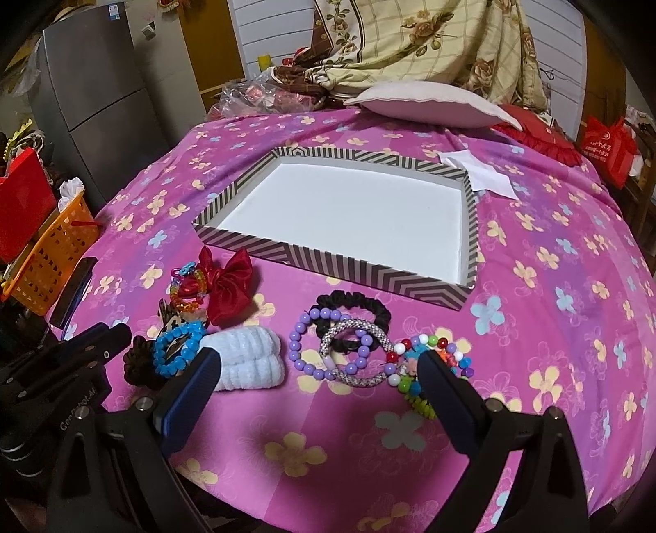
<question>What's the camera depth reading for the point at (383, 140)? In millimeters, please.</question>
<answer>463 millimeters, roughly.</answer>
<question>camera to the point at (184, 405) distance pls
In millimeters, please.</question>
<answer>Maybe 72 millimeters.</answer>
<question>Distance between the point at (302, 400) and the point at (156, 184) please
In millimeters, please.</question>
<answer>Straight line: 621 millimeters.</answer>
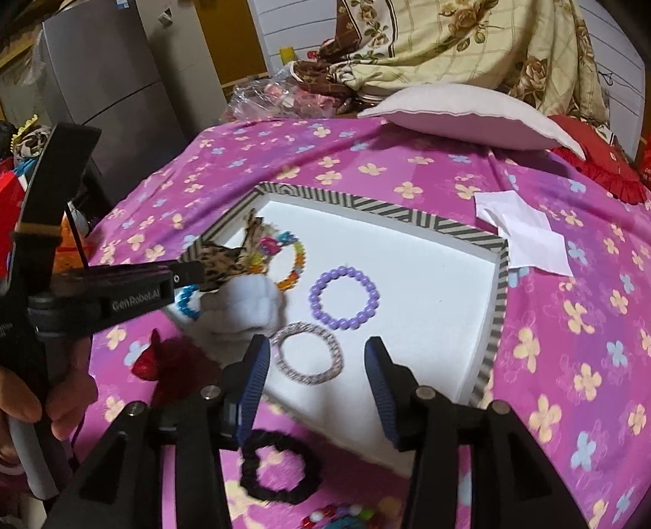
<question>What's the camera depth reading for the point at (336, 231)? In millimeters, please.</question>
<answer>312 millimeters, roughly.</answer>
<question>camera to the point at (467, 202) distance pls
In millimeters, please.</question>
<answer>Maybe 320 millimeters.</answer>
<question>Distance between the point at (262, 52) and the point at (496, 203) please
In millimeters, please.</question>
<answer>Straight line: 1245 millimeters.</answer>
